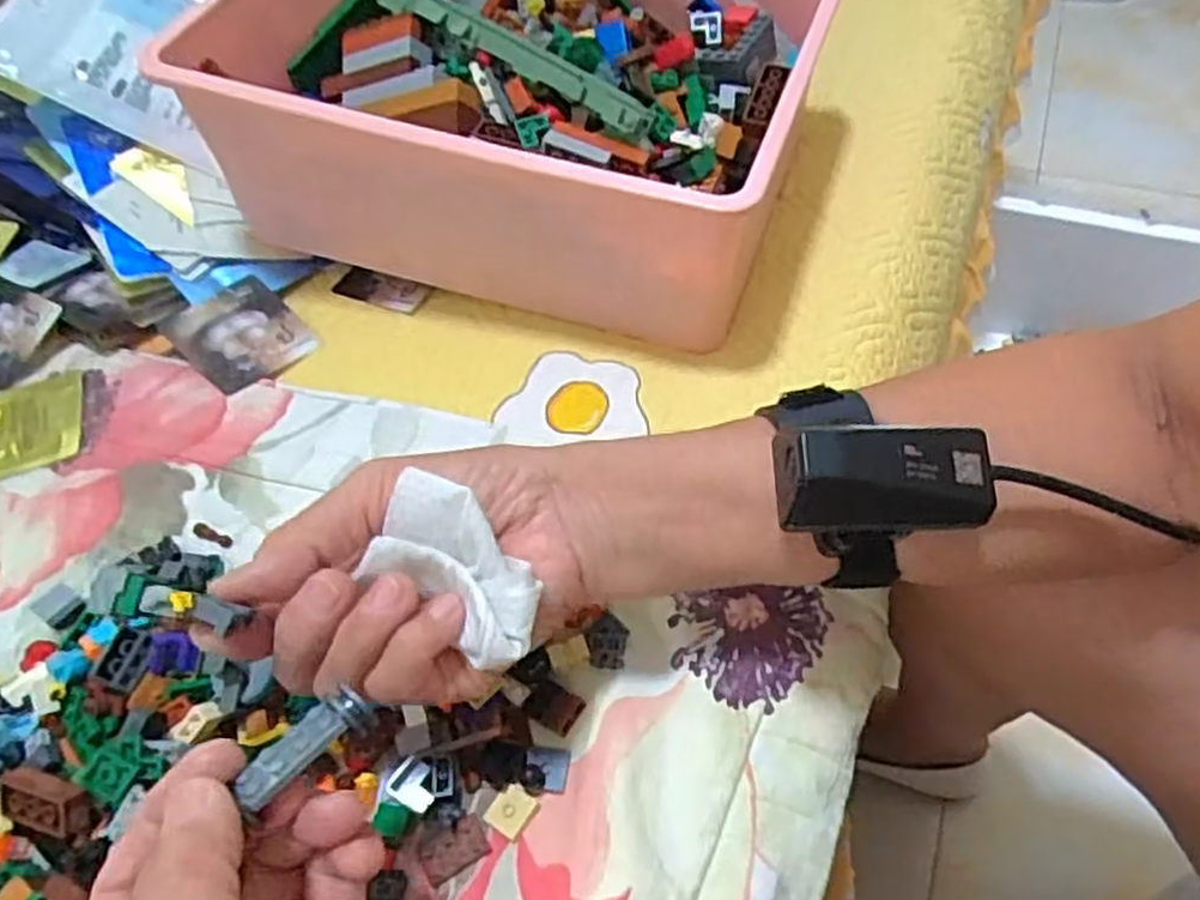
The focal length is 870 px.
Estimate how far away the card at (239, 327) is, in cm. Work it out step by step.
Opposite edges: (194, 369), (286, 302)
Physical size ~ 6.2 cm
Apparent size = sqrt((286 - 194)**2 + (369 - 302)**2) = 114 px
Depth = focal length * physical size / apparent size = 870 * 6.2 / 114 = 47.3 cm
